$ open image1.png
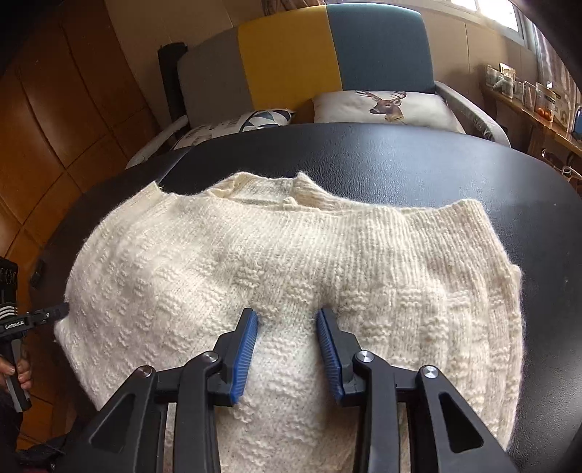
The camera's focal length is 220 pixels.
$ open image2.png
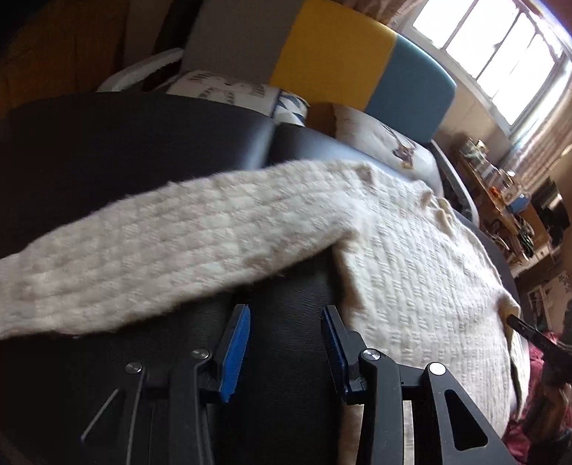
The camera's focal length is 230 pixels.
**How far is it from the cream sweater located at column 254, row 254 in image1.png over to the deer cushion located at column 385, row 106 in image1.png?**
about 0.671 m

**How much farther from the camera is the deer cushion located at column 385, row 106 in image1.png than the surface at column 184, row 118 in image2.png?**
0.242 m

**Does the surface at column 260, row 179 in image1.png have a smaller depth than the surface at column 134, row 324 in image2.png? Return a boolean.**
false

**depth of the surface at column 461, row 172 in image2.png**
about 1.128 m

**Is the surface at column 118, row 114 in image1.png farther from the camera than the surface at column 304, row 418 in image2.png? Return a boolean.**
true

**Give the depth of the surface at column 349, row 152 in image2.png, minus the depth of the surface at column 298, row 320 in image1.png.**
0.252 m

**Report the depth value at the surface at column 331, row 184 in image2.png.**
about 0.259 m

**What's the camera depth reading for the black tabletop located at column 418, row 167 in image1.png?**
about 0.229 m

